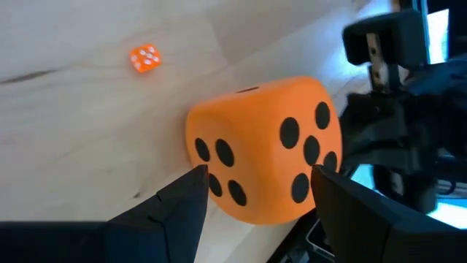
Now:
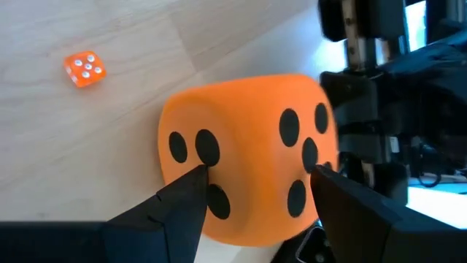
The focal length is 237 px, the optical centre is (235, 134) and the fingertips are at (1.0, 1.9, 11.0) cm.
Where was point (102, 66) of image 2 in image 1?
[159, 56]
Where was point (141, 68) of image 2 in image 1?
[187, 59]
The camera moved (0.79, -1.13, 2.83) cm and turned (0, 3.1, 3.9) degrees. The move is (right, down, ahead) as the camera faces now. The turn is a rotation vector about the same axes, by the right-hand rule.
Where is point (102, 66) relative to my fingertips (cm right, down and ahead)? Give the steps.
Match in image 1: (159, 56)
Lens distortion: small
Corrected for the turn = (159, 56) rotated by (0, -3.1, -3.9) degrees = (139, 60)
Shift in x = 139 - 102 = 37 px
Pixels from centre = 139 - 235 = -96 px
Depth = (focal length * move right - pixels from centre * move ahead) / shift = (237 * 0.79 - (-96) * 2.83) / 37 = (187.23 - (-271.68)) / 37 = 458.91 / 37 = 12.4 cm
Right of the camera = (x - centre x) * depth / focal length = (102 - 235) * 12.4 / 237 = -7.0 cm
Down from the camera = (y - centre y) * depth / focal length = (66 - 134) * 12.4 / 237 = -3.6 cm
Offset = (right, down, depth) - fingertips = (-7.0, -3.6, 12.4) - (1.0, 1.9, 11.0) = (-8.0, -5.5, 1.4) cm
Between the fingers? no
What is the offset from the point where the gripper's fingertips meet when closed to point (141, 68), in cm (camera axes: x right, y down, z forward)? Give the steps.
Match in image 1: (187, 59)
Lens distortion: small
Corrected for the turn = (187, 59) rotated by (0, -3.1, -3.9) degrees = (168, 62)
Shift in x = 168 - 141 = 27 px
Pixels from centre = 168 - 235 = -67 px
Depth = (focal length * move right - pixels from centre * move ahead) / shift = (237 * 0.79 - (-67) * 2.83) / 27 = (187.23 - (-189.61)) / 27 = 376.84 / 27 = 14.0 cm
Right of the camera = (x - centre x) * depth / focal length = (141 - 235) * 14.0 / 237 = -5.6 cm
Down from the camera = (y - centre y) * depth / focal length = (68 - 134) * 14.0 / 237 = -3.9 cm
Offset = (right, down, depth) - fingertips = (-5.6, -3.9, 14.0) - (1.0, 1.9, 11.0) = (-6.6, -5.8, 3.0) cm
Between the fingers? no
